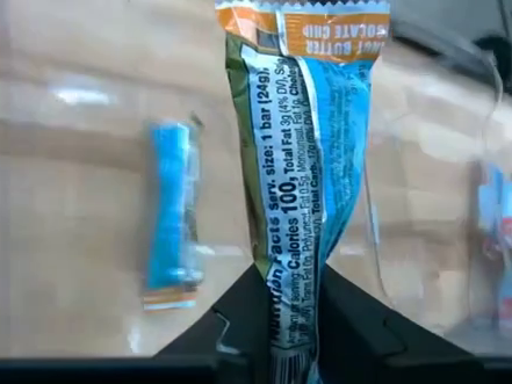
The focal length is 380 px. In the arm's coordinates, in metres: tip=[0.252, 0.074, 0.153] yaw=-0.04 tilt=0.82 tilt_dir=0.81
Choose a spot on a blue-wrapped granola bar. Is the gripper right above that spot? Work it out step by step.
Blue-wrapped granola bar: pixel (301, 174)
Where the gripper would land: (125, 290)
Gap right in the picture ≈ -0.017 m (measured parallel to the ground, though from here the point appears right of the landing spot)
Gap up in the picture ≈ 0.021 m
Picture right, in the arm's axes = (cos(yaw), sin(yaw)) = (cos(-0.04), sin(-0.04)) = (0.999, -0.040)
Picture up, in the arm's axes = (-sin(yaw), cos(yaw)) = (0.040, 0.999)
Move = gap right × picture right + gap up × picture up = -0.017 × (0.999, -0.040) + 0.021 × (0.040, 0.999) = (-0.016, 0.022) m
New position = tip + move = (0.252, 0.074) + (-0.016, 0.022) = (0.236, 0.096) m
Distance to move = √((-0.016)² + 0.022²) = 0.027 m
Lined up (within 0.02 m)? 0.027 ≥ 0.02, so no
